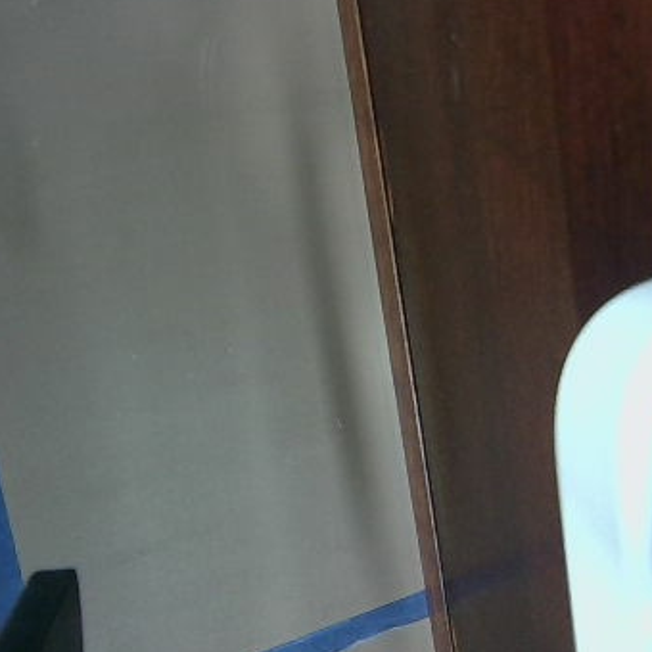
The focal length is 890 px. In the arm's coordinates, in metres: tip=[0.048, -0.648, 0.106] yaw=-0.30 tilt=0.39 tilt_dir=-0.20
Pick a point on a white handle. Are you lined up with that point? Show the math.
White handle: at (639, 348)
Where the gripper would land: (181, 441)
Gap right in the picture ≈ 0.026 m
Gap up in the picture ≈ 0.048 m
Picture right, in the arm's axes = (cos(yaw), sin(yaw)) = (cos(-0.30), sin(-0.30)) = (0.955, -0.296)
Picture up, in the arm's axes = (-sin(yaw), cos(yaw)) = (0.296, 0.955)
Move = gap right · picture right + gap up · picture up = 0.026 · (0.955, -0.296) + 0.048 · (0.296, 0.955) = (0.039, 0.038) m
Goal = tip + move = (0.048, -0.648) + (0.039, 0.038) = (0.087, -0.610) m
Length of the move = √(0.039² + 0.038²) = 0.054 m
Lined up (within 0.02 m)? 0.054 ≥ 0.02, so no
